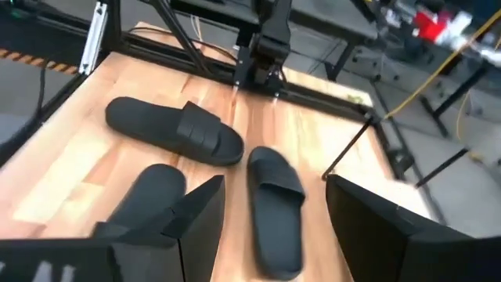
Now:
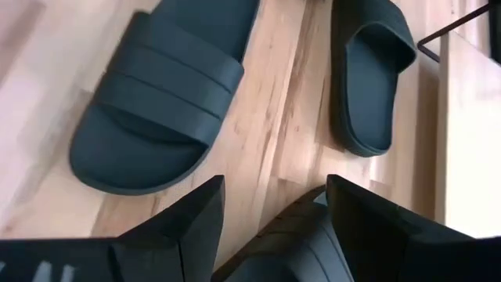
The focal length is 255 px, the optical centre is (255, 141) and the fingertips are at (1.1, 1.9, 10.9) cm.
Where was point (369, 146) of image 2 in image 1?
[284, 271]
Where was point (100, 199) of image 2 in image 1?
out of view
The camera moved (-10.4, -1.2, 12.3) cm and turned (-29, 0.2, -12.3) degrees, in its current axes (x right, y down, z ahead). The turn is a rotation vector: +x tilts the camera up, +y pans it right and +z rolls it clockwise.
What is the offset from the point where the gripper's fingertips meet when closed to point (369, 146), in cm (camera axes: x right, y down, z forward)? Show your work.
In image 1: (284, 271)
Lens distortion: small
Corrected for the turn = (284, 271) rotated by (29, -0.2, 12.3) degrees = (268, 136)
Shift in x = 268 - 369 = -101 px
Pixels from centre = 268 - 255 = 13 px
Depth = (focal length × move right - pixels from centre × move ahead) / shift = (255 × (-10.4) - 13 × 12.3) / (-101) = (-2652 - 159.9) / (-101) = -2811.9 / (-101) = 27.8 cm
Right of the camera = (x - centre x) × depth / focal length = (369 - 255) × 27.8 / 255 = 12.4 cm
Down from the camera = (y - centre y) × depth / focal length = (146 - 141) × 27.8 / 255 = 0.5 cm
From the fingertips = (right, down, depth) - fingertips = (12.4, 0.5, 27.8) - (1.1, 1.9, 10.9) = (11.3, -1.4, 16.9) cm
Would closing now pinch that exact spot? no
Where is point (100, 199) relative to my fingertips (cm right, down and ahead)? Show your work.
In image 1: out of view, so can't triangulate
Depth ≈ 18.9 cm
Right of the camera = (x - centre x) × depth / focal length = (100 - 255) × 18.9 / 255 = -11.5 cm
Down from the camera = (y - centre y) × depth / focal length = (199 - 141) × 18.9 / 255 = 4.3 cm
From the fingertips = (right, down, depth) - fingertips = (-11.5, 4.3, 18.9) - (1.1, 1.9, 10.9) = (-12.6, 2.4, 8.0) cm
Would closing now pinch that exact spot? no
